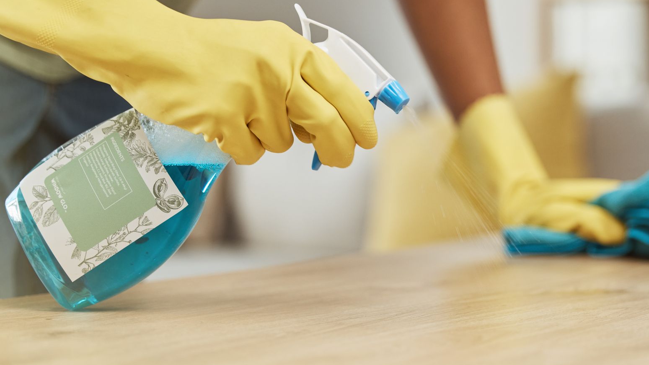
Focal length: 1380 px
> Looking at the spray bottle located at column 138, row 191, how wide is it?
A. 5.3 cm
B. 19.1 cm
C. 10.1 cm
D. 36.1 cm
C. 10.1 cm
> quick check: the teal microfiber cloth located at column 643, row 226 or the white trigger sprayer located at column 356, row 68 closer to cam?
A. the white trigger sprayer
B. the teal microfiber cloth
A. the white trigger sprayer
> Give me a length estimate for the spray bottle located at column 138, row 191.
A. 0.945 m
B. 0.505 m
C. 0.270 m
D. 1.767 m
C. 0.270 m
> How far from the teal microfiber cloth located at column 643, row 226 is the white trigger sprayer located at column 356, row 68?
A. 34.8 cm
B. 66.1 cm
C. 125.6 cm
A. 34.8 cm
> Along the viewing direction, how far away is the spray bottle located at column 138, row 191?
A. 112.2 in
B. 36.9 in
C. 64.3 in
B. 36.9 in
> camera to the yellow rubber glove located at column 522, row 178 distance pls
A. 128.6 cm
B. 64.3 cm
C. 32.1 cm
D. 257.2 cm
A. 128.6 cm
